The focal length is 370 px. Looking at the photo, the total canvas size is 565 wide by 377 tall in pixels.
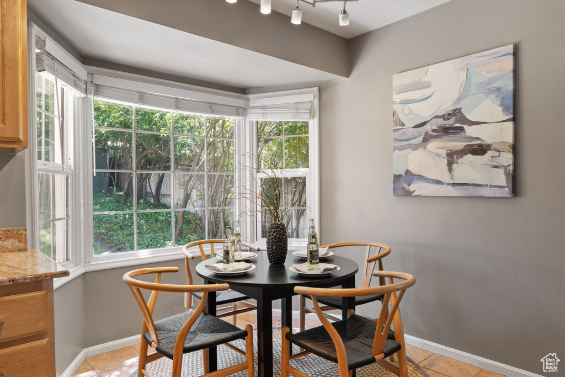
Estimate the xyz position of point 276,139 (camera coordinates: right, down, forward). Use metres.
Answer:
(-0.06, -0.49, 3.69)

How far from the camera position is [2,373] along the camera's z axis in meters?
1.26

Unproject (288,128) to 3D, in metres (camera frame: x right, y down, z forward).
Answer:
(0.06, -0.58, 3.63)

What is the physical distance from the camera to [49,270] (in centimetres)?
138

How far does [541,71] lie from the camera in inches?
87.4

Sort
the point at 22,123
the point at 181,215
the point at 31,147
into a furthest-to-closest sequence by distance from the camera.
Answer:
1. the point at 181,215
2. the point at 31,147
3. the point at 22,123

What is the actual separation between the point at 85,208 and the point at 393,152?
2.39 metres

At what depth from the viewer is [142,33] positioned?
2.37 meters

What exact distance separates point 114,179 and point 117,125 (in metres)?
0.45

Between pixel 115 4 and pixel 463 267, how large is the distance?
2.75 meters

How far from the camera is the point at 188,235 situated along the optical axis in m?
3.45

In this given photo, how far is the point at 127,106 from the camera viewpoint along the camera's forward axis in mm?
3090

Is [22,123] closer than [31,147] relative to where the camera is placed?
Yes

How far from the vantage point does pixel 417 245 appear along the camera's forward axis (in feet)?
9.25

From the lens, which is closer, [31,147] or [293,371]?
[293,371]

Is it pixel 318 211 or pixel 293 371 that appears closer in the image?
pixel 293 371

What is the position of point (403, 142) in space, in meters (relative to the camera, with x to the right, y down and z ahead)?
(0.93, -0.36, 2.86)

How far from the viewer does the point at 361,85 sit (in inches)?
126

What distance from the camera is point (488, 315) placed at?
2449 millimetres

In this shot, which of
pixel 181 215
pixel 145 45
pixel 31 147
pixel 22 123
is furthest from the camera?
pixel 181 215

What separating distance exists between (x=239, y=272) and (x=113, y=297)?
1428mm

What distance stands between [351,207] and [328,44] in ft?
4.62

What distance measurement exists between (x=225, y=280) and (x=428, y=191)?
1.65m
